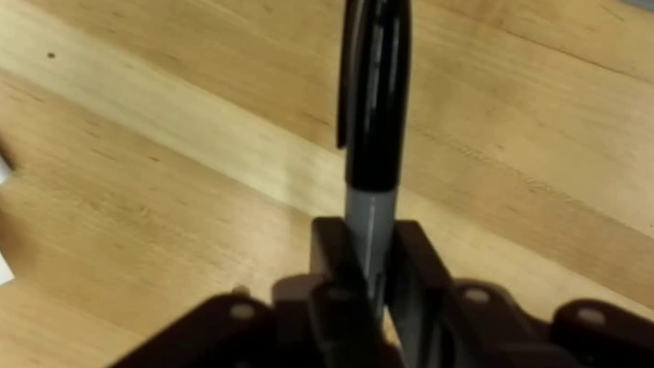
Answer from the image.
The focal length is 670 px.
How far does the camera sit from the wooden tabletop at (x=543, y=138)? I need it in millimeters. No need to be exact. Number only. 271
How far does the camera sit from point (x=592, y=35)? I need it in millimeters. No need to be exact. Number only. 263
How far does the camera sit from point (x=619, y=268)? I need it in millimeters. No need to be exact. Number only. 289
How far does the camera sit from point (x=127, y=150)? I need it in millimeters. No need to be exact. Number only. 254
